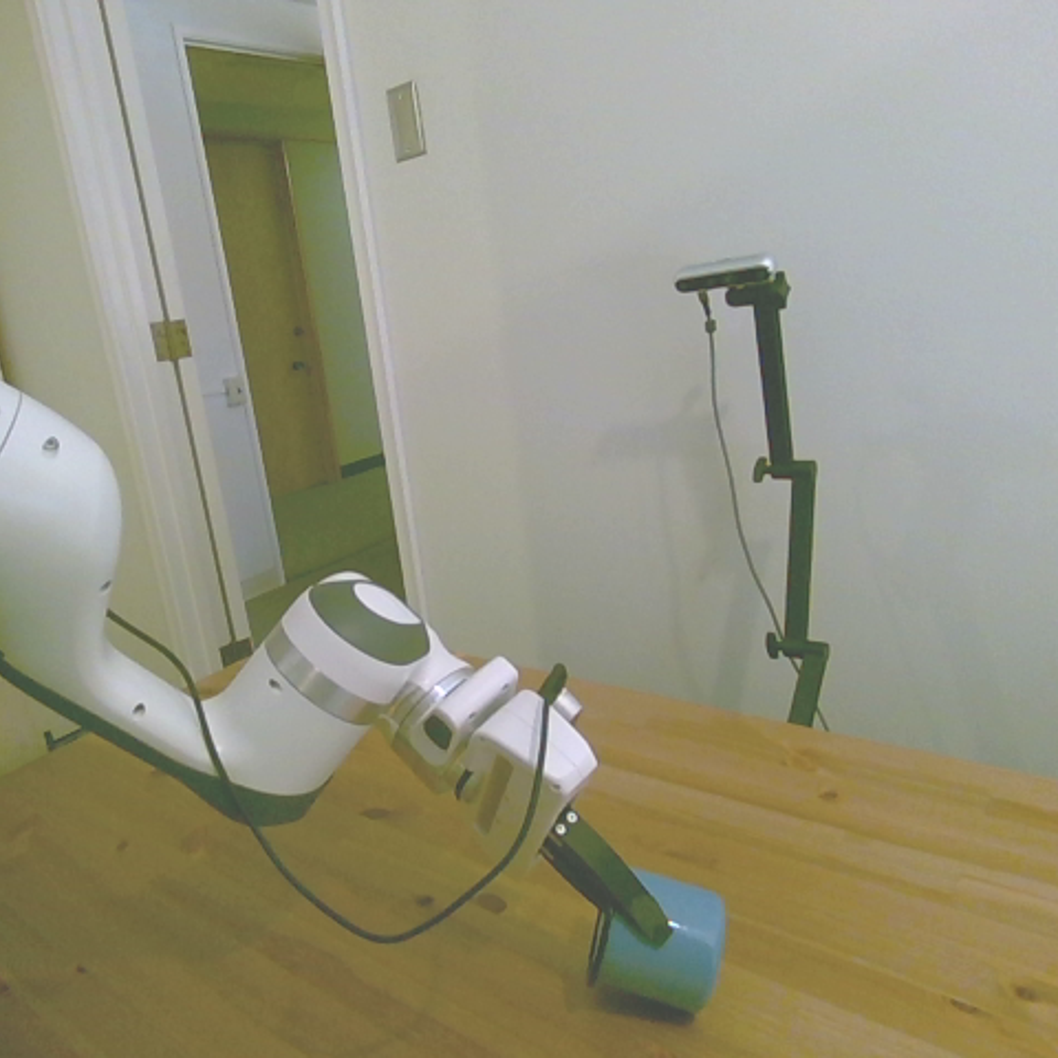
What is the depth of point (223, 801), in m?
0.565
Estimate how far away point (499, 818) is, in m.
0.634
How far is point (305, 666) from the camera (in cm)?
55.7
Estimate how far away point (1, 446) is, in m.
0.426
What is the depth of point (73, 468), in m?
0.444
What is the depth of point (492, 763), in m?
0.597
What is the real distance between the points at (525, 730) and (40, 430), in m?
0.331
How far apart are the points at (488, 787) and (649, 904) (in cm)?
13.2
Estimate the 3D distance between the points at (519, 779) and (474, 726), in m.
0.047
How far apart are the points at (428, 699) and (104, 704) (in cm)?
21.9
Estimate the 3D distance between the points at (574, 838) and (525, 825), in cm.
3.5
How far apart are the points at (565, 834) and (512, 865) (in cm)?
9.9
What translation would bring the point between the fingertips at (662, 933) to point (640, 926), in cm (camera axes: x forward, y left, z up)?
-0.7, 1.6, 0.8
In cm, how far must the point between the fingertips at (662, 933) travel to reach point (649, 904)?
2.1
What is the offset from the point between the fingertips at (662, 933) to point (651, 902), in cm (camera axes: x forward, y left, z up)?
0.1, 0.7, 2.0
